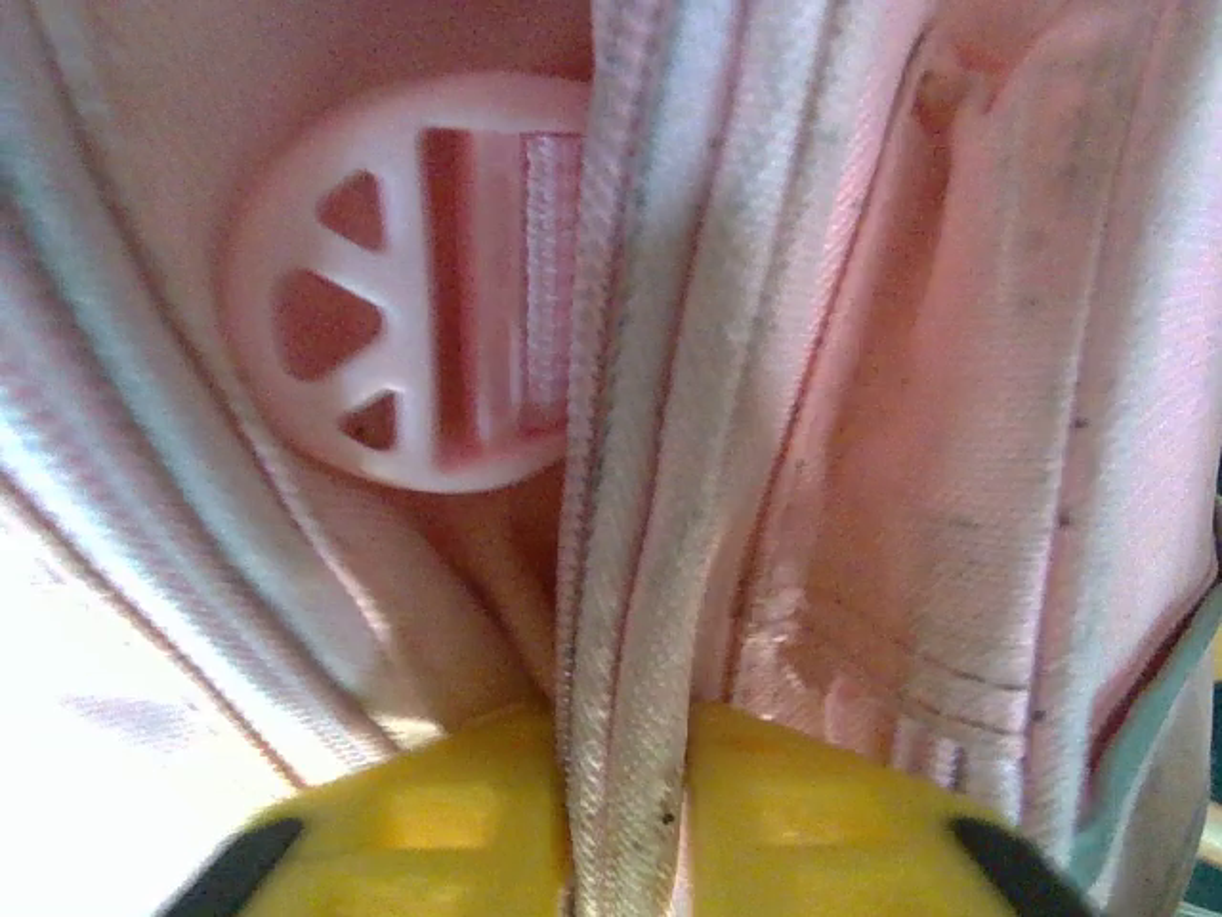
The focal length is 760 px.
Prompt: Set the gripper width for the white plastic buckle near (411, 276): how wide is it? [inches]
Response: 1.3

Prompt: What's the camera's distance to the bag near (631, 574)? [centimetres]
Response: 8.0

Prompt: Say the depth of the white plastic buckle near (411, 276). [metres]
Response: 0.074

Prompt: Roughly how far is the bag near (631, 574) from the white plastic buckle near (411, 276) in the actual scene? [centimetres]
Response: 3.7

